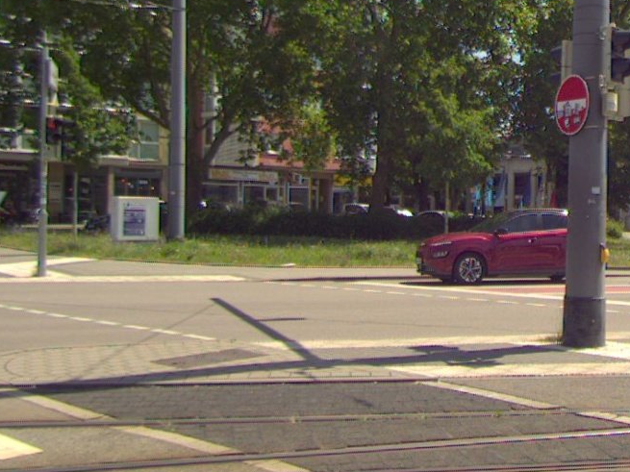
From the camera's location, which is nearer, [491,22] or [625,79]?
[625,79]

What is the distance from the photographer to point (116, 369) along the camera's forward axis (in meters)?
8.08

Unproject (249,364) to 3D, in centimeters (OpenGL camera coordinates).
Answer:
(-49, -102, -823)

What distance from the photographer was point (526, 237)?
772 inches

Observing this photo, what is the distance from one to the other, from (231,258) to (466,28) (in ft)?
69.8

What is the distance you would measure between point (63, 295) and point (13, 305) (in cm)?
132

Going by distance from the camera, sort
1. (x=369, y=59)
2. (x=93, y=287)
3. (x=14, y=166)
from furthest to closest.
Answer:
(x=14, y=166), (x=369, y=59), (x=93, y=287)

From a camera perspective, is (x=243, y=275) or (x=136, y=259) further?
(x=136, y=259)

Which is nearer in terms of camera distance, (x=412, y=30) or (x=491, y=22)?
(x=412, y=30)

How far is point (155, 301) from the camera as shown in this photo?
13.9 m

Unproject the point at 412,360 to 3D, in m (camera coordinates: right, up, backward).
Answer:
(0.85, -1.05, -8.36)

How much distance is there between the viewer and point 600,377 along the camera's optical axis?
7.56 m

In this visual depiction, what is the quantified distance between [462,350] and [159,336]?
2823 millimetres

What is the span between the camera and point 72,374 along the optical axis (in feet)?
26.2

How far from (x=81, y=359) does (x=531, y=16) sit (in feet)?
104

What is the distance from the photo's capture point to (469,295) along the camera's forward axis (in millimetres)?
14650

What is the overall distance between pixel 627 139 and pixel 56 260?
96.1 ft

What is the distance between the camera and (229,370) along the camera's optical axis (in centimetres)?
797

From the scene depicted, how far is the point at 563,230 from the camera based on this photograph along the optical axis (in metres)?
19.7

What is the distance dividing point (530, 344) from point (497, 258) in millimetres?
10558

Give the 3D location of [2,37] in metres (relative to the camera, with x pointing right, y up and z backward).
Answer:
(-12.71, 8.08, -44.59)

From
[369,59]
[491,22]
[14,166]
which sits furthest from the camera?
[14,166]

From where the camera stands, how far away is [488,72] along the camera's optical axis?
129 feet
